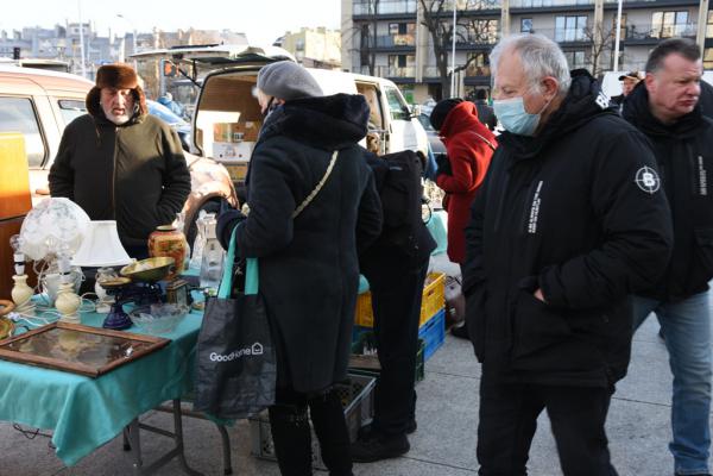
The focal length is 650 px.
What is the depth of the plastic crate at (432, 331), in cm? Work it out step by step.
Opposite edges: (444, 308), (425, 360)
Physical span ≈ 39.5 cm
Apparent span = √((444 − 425)² + (360 − 308)²) = 55 px
Depth = focal length × physical span / apparent span = 650 × 39.5 / 55 = 466.8 cm
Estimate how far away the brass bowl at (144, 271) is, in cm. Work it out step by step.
Opposite edges: (120, 271), (173, 268)
Physical span ≈ 22.2 cm
Apparent span = √((173 − 120)² + (271 − 268)²) = 53 px
Depth = focal length × physical span / apparent span = 650 × 22.2 / 53 = 272.3 cm
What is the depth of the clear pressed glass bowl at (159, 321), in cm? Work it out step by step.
Opposite edges: (131, 316), (188, 312)
Physical span ≈ 22.5 cm
Apparent span = √((188 − 131)² + (316 − 312)²) = 57 px
Depth = focal length × physical span / apparent span = 650 × 22.5 / 57 = 256.6 cm
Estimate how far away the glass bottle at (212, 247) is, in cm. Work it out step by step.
Opposite edges: (212, 214), (209, 289)
Physical span ≈ 37.8 cm
Apparent span = √((212 − 209)² + (289 − 214)²) = 75 px
Depth = focal length × physical span / apparent span = 650 × 37.8 / 75 = 327.6 cm
